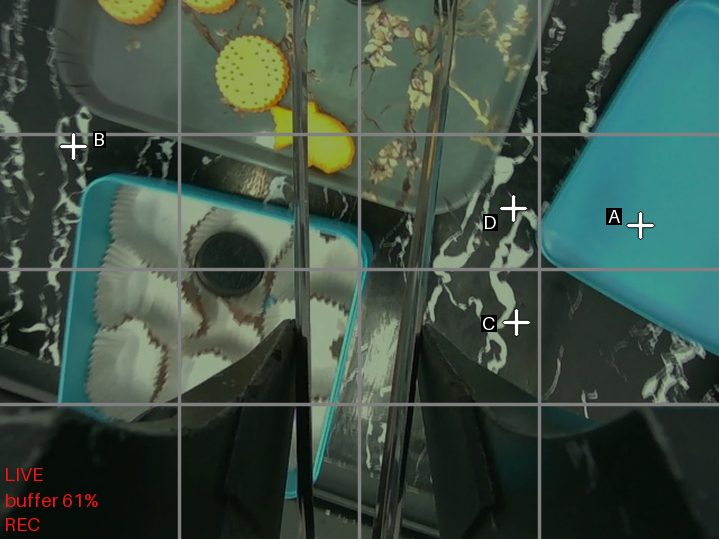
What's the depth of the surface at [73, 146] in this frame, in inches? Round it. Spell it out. Thirteen inches
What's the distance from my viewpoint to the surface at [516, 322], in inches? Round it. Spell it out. Twelve inches
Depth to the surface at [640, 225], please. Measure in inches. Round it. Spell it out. Twelve inches
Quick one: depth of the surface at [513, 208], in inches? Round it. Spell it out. Twelve inches
